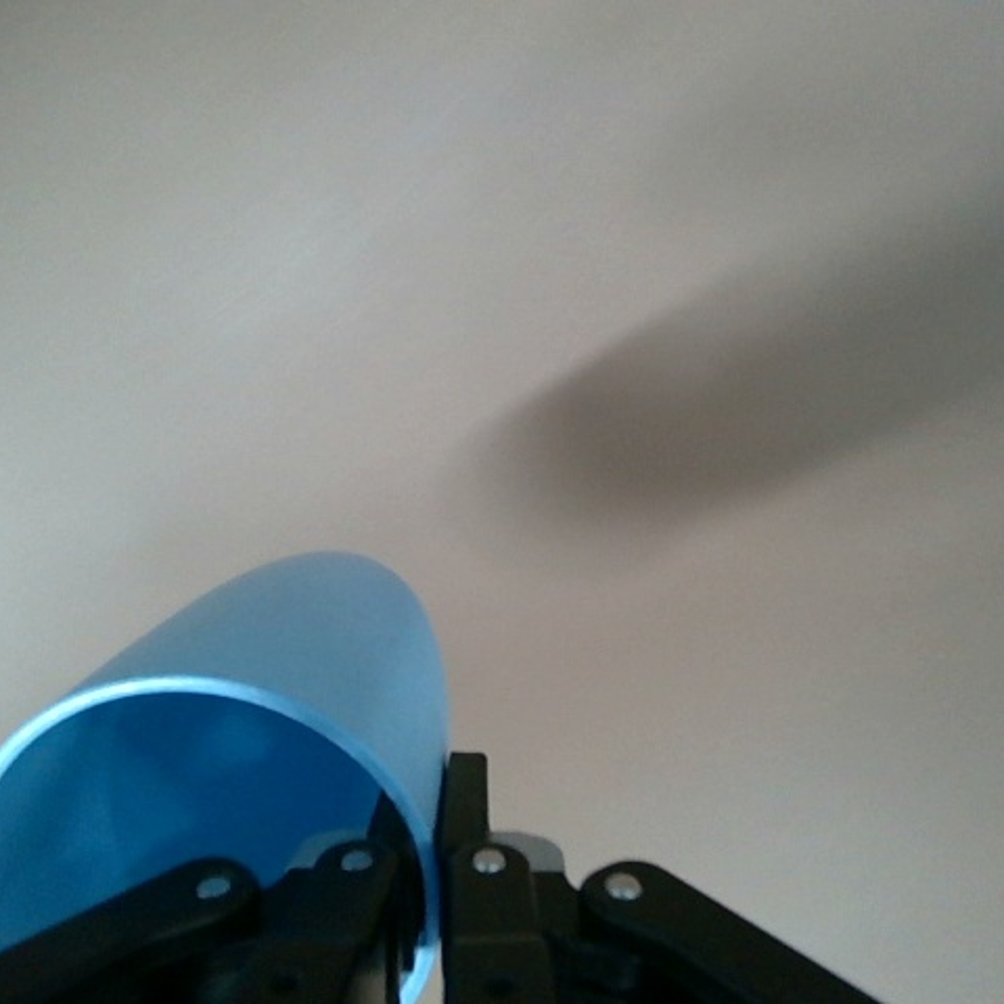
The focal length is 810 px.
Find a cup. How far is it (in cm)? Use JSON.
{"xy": [224, 785], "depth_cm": 18.5}
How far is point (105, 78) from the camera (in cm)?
29.8
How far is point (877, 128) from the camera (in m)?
0.265
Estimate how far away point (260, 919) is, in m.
0.110
